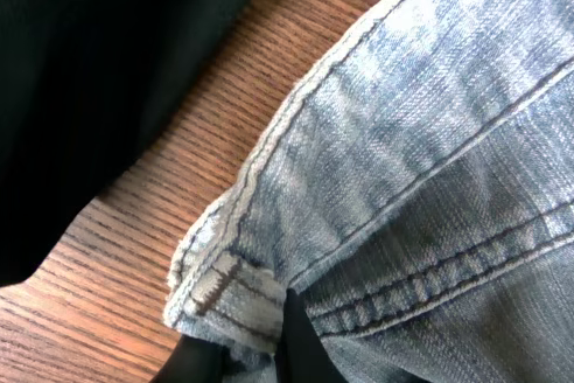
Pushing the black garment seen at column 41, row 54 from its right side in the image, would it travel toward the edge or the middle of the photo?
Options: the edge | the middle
the edge

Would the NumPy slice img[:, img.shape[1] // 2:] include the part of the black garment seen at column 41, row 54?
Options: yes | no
no

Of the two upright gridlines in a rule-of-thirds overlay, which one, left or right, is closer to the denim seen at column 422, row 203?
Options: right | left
right

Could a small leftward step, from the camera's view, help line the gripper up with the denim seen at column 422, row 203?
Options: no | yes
no

